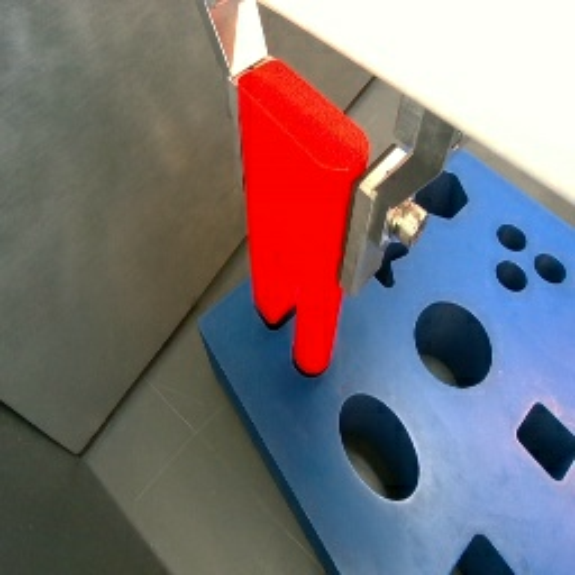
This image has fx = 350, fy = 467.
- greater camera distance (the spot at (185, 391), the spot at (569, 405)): The spot at (185, 391)
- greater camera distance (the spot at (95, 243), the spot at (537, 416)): The spot at (95, 243)
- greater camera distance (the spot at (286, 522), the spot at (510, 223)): The spot at (510, 223)
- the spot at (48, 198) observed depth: 0.224 metres
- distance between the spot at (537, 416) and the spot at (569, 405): 0.015 metres
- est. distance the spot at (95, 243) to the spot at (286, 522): 0.185 metres
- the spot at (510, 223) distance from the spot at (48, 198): 0.310 metres
